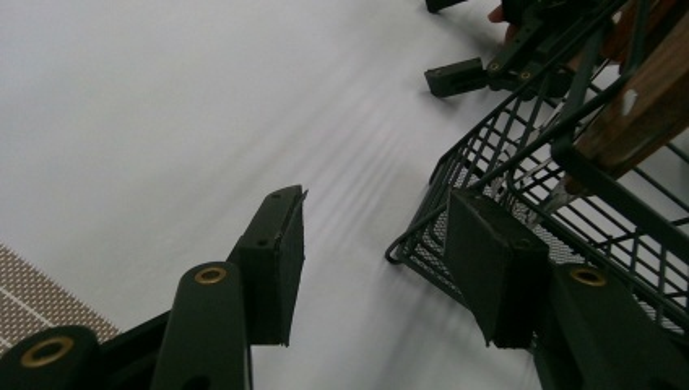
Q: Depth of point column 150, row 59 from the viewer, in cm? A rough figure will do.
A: Seen from the camera, point column 150, row 59 lies at a depth of 21 centimetres.
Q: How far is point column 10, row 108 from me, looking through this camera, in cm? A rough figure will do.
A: The z-distance from the camera to point column 10, row 108 is 17 centimetres.
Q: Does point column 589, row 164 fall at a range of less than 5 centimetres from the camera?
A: no
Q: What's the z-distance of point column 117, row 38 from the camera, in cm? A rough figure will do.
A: The camera sees point column 117, row 38 at a depth of 21 centimetres.
